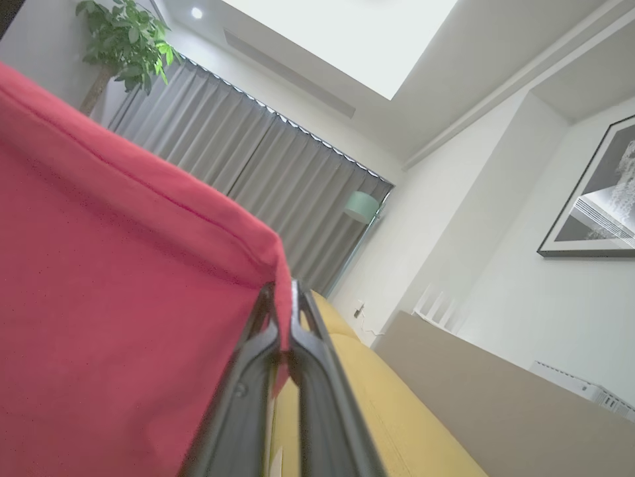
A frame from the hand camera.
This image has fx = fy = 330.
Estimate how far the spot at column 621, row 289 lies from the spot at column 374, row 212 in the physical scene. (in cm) 216.4 cm
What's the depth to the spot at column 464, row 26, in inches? 76.2 in
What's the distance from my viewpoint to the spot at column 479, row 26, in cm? 188.0 cm
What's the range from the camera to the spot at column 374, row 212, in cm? 309.7 cm
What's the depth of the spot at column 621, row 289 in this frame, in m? 0.998 m
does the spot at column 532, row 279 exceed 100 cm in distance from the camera yep
